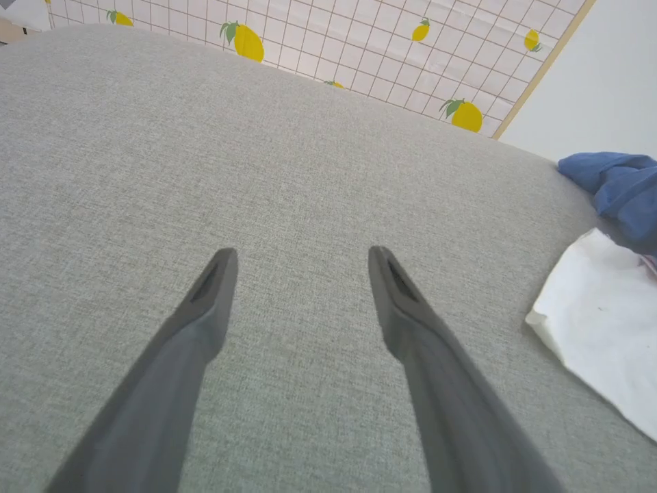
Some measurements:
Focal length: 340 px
Input: Estimate the distance that separates pixel (x=235, y=442) and the white grid panel @ (x=373, y=48). Roughly is fine. If something is missing from the image, reply "NOT_FOUND".
Output: 867 mm
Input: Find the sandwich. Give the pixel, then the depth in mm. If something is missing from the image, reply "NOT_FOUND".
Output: NOT_FOUND
